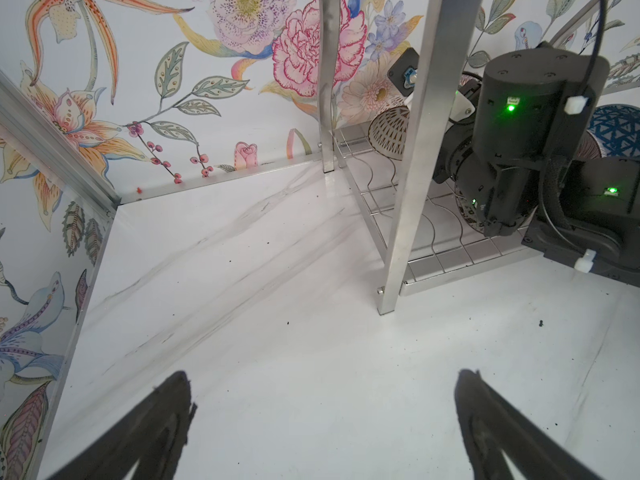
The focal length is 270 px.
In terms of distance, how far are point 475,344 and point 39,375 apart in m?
0.56

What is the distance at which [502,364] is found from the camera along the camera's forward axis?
302 millimetres

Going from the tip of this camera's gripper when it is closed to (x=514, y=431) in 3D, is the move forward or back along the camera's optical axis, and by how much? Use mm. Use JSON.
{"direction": "back", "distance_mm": 28}

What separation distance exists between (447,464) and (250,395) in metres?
0.21

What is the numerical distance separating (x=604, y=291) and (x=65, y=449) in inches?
25.48

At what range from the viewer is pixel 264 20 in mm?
385

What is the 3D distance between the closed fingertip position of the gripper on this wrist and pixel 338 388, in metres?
0.24

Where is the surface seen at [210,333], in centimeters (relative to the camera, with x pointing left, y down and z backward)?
(14.2, 11.3, -35.5)

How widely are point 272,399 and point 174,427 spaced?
246mm

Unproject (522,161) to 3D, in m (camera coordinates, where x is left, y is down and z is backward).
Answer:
(-0.154, -0.056, -0.201)

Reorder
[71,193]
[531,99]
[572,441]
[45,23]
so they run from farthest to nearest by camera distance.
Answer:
[71,193] > [45,23] > [572,441] > [531,99]

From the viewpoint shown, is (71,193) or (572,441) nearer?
(572,441)

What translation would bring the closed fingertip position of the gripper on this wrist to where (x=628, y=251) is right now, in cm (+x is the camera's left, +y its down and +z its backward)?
(-21.1, -4.1, -8.7)

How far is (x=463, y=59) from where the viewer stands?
123 mm

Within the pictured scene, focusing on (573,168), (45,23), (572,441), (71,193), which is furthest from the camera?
(71,193)

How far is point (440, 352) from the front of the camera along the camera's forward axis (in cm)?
31.4

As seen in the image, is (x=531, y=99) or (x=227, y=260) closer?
(x=531, y=99)

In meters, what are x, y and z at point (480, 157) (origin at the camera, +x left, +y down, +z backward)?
(-0.134, -0.065, -0.221)

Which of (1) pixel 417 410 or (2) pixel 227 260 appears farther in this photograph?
(2) pixel 227 260

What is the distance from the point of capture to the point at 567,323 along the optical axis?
31.7 cm

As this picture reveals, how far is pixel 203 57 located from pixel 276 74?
111mm

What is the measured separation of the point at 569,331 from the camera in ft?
1.02

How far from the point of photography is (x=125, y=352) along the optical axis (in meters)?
0.35

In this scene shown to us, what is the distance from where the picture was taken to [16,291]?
0.36 m

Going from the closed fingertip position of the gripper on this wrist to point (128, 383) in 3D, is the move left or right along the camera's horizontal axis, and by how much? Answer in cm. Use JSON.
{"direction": "left", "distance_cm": 23.1}

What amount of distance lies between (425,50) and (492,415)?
13.6cm

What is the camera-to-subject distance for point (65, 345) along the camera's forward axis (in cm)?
41.2
